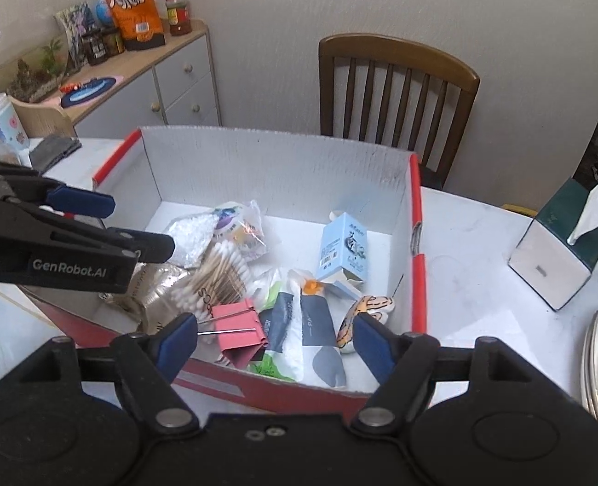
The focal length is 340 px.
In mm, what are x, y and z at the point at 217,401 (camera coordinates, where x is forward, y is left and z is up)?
(247, 63, -127)

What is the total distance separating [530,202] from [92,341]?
1.323m

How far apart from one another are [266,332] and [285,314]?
0.020m

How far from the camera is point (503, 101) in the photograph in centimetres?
83.1

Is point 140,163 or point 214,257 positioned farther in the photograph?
point 140,163

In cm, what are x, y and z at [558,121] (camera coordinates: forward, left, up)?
(79.6, -82.3, 37.2)

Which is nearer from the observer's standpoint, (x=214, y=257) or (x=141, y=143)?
(x=214, y=257)

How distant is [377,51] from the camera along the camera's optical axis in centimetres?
81.7

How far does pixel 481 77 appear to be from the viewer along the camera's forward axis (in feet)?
2.635

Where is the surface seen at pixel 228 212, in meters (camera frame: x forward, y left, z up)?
(0.310, 0.064, 0.028)

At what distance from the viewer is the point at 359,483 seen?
4.2cm

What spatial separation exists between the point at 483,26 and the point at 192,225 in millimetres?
915

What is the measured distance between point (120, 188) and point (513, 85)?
1023 millimetres

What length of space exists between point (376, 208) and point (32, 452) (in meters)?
0.333

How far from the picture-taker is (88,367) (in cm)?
7.5

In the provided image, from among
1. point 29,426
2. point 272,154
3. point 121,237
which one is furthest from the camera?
point 272,154

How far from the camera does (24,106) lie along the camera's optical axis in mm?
481

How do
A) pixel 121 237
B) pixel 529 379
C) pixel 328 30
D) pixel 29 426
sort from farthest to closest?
1. pixel 328 30
2. pixel 121 237
3. pixel 529 379
4. pixel 29 426

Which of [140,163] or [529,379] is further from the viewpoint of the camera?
[140,163]

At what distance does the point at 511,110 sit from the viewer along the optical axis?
0.842 m

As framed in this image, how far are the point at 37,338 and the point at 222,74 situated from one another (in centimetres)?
99.9

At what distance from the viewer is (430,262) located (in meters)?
0.340

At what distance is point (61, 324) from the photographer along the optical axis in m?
0.216
